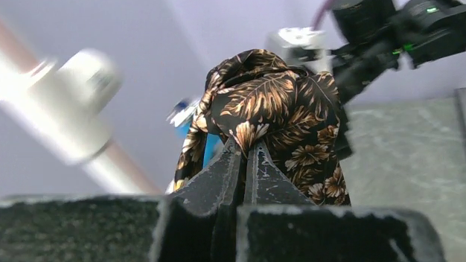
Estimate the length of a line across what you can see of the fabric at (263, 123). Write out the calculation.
Actual span ≈ 6.7 cm
Edges: (194, 117), (337, 131)
Span in the image = sqrt((337 - 194)^2 + (131 - 117)^2) = 144 px
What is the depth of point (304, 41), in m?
0.34
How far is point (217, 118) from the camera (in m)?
0.13
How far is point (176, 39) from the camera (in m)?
0.92
